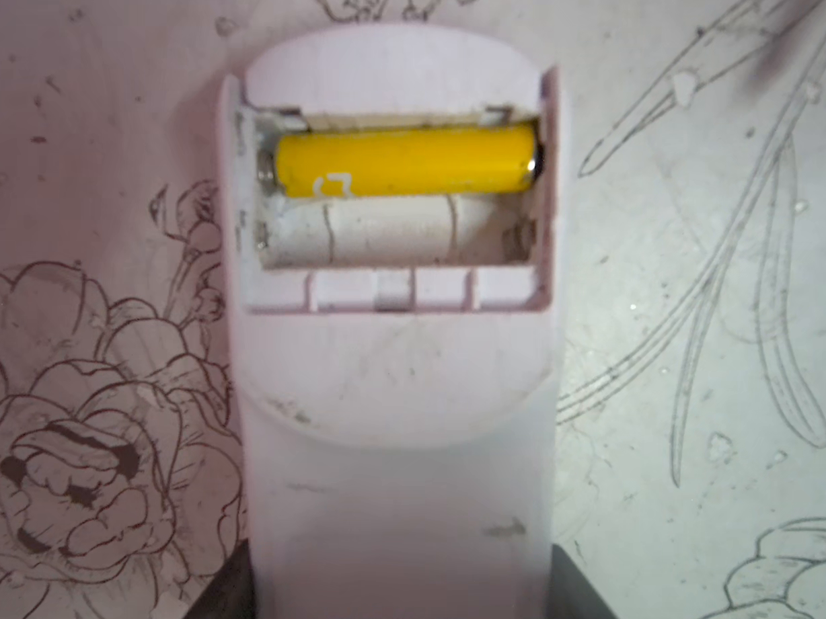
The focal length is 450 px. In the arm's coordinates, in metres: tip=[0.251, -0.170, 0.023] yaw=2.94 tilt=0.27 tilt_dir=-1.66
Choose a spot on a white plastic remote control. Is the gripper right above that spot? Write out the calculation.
White plastic remote control: pixel (398, 478)
Going straight down, the gripper lands at: (395, 575)
Error right in the picture ≈ 0.001 m
Error up in the picture ≈ 0.028 m
Picture right, in the arm's axes = (cos(yaw), sin(yaw)) = (cos(2.94), sin(2.94)) = (-0.980, 0.200)
Picture up, in the arm's axes = (-sin(yaw), cos(yaw)) = (-0.200, -0.980)
Move = error right * picture right + error up * picture up = 0.001 * (-0.980, 0.200) + 0.028 * (-0.200, -0.980) = (-0.007, -0.027) m
Goal = tip + move = (0.251, -0.170) + (-0.007, -0.027) = (0.244, -0.197) m
Distance to move = sqrt((-0.007)^2 + (-0.027)^2) = 0.028 m
Lined up (within 0.02 m)? 0.028 >= 0.02, so no
